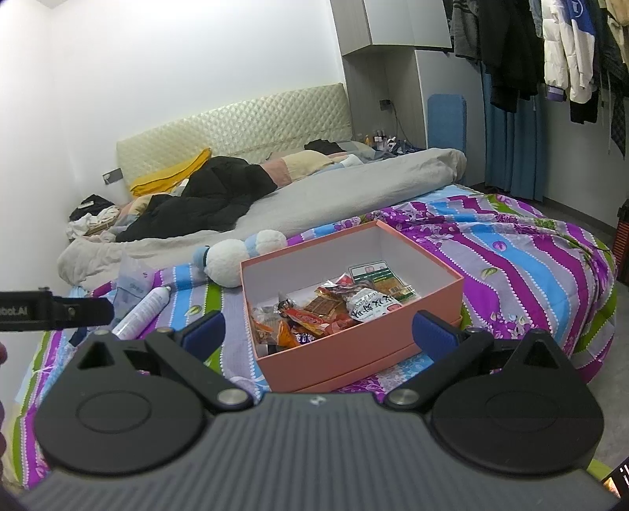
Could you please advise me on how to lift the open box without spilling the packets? Support it from underneath on both sides and keep it level.
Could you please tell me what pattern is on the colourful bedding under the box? Wavy multicoloured stripes
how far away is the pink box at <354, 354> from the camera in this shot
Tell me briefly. It's 0.395 m away.
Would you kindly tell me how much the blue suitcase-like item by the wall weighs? Can't tell from the photo
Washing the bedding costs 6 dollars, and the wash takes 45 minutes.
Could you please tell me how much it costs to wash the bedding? Washing the bedding costs 6 dollars.
